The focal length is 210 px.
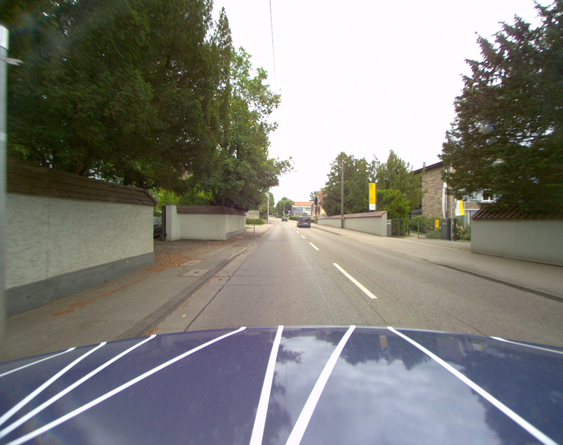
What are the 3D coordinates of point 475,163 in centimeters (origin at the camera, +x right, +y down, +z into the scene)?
(773, -234, 843)

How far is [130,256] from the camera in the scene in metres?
5.49

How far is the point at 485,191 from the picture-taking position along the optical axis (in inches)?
373

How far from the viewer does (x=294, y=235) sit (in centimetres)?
1978

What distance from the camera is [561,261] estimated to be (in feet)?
20.8

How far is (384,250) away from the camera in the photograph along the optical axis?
11251 mm

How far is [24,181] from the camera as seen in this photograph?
10.9 ft

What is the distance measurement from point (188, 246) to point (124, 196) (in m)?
7.05

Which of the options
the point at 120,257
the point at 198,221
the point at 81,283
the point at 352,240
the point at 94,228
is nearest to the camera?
the point at 81,283

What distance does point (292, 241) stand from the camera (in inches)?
573

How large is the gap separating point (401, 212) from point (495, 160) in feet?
39.2

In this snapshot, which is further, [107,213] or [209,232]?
[209,232]

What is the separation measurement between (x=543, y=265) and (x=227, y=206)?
1746 centimetres

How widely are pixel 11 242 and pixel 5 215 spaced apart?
1.31 feet

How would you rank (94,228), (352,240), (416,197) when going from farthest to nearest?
1. (416,197)
2. (352,240)
3. (94,228)

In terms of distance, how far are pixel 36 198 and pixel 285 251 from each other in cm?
855

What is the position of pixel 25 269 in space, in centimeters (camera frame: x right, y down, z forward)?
(-391, 71, 326)

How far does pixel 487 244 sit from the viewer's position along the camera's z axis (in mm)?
8670

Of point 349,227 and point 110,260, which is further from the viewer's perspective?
point 349,227

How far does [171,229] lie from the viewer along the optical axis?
12752 millimetres

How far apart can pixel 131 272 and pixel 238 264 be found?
10.9 feet

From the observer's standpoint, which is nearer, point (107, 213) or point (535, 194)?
point (107, 213)

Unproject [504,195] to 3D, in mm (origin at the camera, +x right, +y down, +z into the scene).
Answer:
(7702, -934, 7314)
